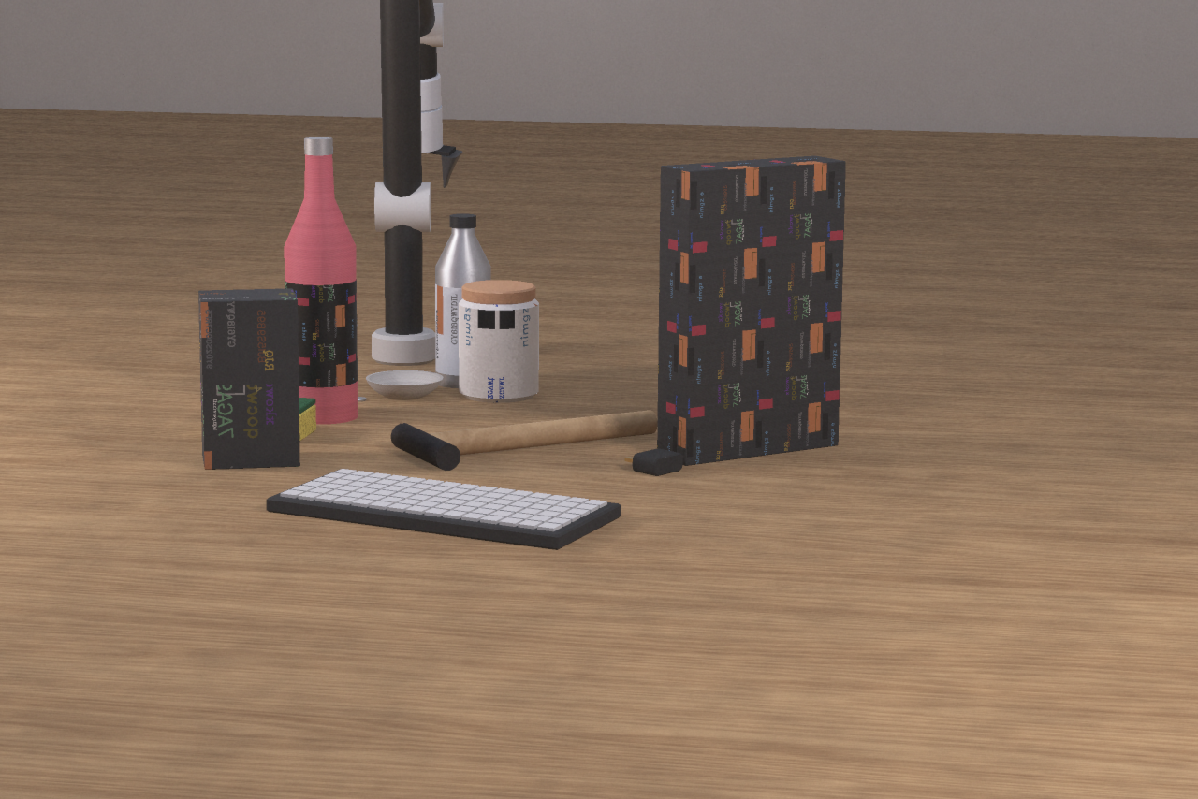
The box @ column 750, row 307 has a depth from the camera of 2.65 m.
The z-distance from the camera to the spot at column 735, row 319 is 2.64 m.
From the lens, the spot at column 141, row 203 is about 4.53 m away.
